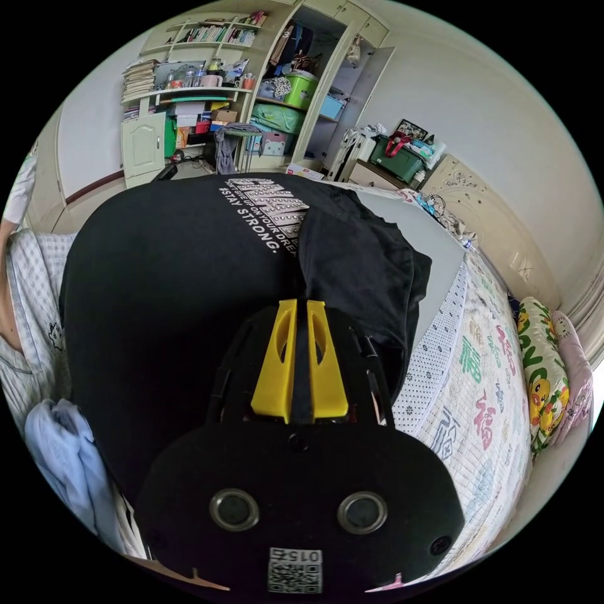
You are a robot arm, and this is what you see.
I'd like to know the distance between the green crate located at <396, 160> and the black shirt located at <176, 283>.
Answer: About 211.1 cm
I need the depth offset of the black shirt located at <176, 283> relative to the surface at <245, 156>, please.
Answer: About -131.1 cm
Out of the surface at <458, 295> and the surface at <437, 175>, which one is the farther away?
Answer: The surface at <437, 175>
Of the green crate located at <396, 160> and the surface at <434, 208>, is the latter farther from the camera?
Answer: No
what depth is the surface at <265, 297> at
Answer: About 19.1 cm
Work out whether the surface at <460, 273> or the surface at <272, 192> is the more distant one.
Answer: The surface at <460, 273>
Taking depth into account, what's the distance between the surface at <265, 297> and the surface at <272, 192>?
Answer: About 28.5 cm
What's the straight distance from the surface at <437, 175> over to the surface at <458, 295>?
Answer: About 183.4 cm
